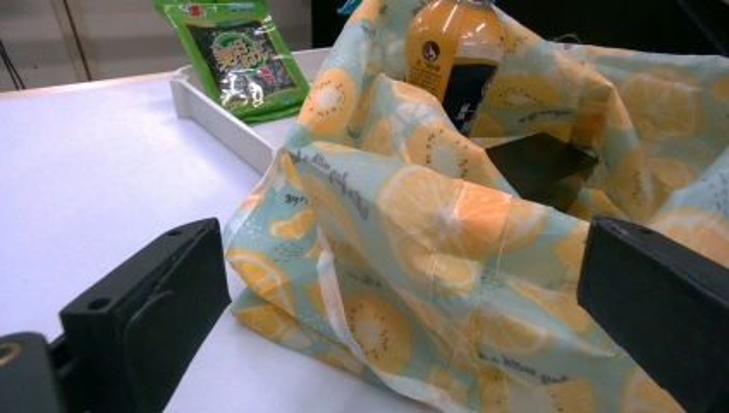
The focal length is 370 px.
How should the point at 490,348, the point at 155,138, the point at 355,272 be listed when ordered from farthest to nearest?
the point at 155,138, the point at 355,272, the point at 490,348

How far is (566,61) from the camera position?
0.242 metres

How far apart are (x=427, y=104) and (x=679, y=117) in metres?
0.175

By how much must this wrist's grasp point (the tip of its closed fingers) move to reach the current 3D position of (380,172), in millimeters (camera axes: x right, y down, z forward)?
(-3, -20, 27)

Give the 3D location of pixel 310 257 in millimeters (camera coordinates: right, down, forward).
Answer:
(-26, 24, 177)

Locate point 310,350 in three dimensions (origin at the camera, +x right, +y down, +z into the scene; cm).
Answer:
(-2.6, 6.8, 17.6)

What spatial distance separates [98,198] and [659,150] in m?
0.378

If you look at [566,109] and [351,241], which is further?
[566,109]

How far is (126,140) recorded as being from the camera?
308 mm

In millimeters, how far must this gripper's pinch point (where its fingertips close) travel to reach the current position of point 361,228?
30

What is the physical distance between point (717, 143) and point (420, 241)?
0.730 ft

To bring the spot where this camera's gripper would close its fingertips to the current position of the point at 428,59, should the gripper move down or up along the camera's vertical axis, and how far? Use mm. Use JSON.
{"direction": "up", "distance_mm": 92}

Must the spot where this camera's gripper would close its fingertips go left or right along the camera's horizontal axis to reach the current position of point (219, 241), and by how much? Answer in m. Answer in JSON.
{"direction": "left", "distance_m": 0.044}

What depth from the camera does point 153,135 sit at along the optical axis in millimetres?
318

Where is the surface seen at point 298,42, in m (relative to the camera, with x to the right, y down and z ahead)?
(-0.300, -0.746, 1.684)

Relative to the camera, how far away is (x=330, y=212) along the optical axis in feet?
0.504

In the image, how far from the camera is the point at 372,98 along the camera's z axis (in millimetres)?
208

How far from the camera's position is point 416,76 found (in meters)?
0.223

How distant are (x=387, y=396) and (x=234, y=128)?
0.218 m

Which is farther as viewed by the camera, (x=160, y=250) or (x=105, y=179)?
(x=105, y=179)

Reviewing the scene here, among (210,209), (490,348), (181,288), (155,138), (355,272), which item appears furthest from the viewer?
(155,138)

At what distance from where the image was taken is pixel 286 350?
0.180 meters

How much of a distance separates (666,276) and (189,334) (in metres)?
0.091

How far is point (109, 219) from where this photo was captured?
9.26 inches

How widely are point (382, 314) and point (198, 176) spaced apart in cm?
18.5

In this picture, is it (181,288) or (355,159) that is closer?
(181,288)

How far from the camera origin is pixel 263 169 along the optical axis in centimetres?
28.0
